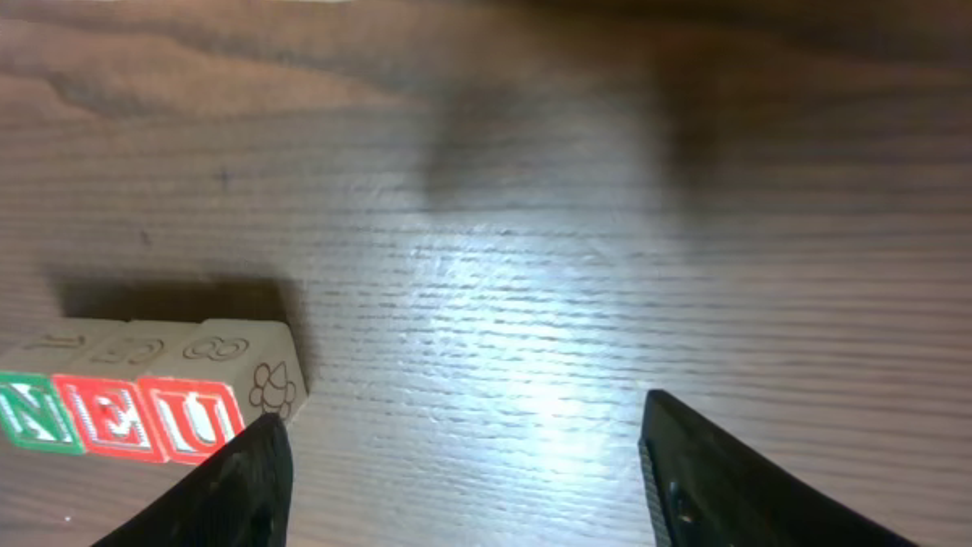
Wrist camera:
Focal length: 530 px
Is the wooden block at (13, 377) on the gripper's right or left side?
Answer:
Easy: left.
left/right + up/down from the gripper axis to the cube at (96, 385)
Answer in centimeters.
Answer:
You'd move 9.9 centimeters left and 2.3 centimeters down.
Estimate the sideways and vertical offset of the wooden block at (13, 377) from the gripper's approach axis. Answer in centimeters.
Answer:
Go 12.8 centimeters left and 2.5 centimeters down.
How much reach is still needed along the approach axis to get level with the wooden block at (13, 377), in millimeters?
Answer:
Still 50 millimeters.
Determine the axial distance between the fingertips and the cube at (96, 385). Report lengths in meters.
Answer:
About 0.044 meters along the axis.
